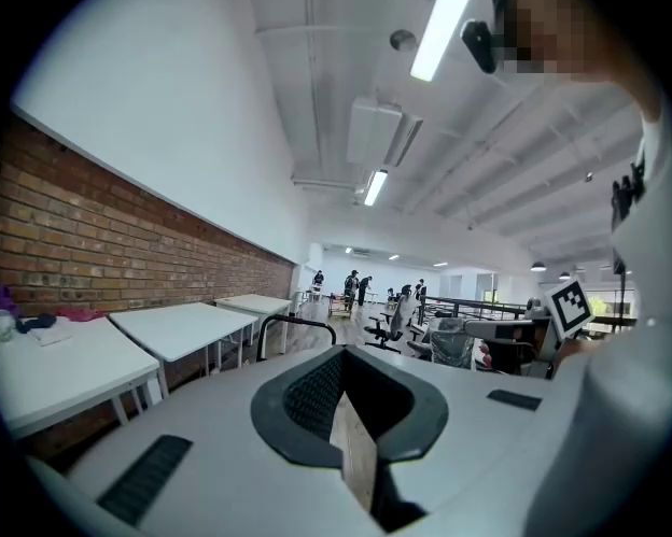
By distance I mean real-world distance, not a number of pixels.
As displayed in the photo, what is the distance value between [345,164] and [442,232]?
3447mm

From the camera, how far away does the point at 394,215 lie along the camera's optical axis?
435.9 cm

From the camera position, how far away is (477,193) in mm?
2867

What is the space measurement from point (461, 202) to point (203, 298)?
533.5cm

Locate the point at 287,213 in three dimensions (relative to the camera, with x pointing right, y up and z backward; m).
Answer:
(-0.854, 0.957, -2.698)

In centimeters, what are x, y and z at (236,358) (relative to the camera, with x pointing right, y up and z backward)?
(-118.8, -107.4, -162.5)

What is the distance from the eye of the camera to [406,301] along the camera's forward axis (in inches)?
89.11

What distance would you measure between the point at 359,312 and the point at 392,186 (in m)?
3.828

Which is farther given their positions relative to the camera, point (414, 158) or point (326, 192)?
point (326, 192)

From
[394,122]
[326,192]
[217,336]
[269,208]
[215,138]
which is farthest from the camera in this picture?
[326,192]

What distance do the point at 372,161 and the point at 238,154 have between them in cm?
162.1

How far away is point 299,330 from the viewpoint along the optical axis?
10.195 ft

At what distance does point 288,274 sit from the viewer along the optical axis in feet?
12.590

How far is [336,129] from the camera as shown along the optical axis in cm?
200.6

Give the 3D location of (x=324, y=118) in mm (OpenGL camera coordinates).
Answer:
(-172, 2118, -1819)

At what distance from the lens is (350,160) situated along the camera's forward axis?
197.6 cm

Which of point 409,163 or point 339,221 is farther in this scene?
point 339,221

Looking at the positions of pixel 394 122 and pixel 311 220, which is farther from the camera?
pixel 311 220

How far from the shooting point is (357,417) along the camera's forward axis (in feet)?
3.512

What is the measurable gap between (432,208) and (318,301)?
185.24 inches

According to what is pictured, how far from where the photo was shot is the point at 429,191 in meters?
3.131

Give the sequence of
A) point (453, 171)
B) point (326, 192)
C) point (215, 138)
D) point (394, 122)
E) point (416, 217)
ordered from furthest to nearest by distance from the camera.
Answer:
point (416, 217)
point (326, 192)
point (453, 171)
point (394, 122)
point (215, 138)

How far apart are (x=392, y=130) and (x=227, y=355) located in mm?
3126
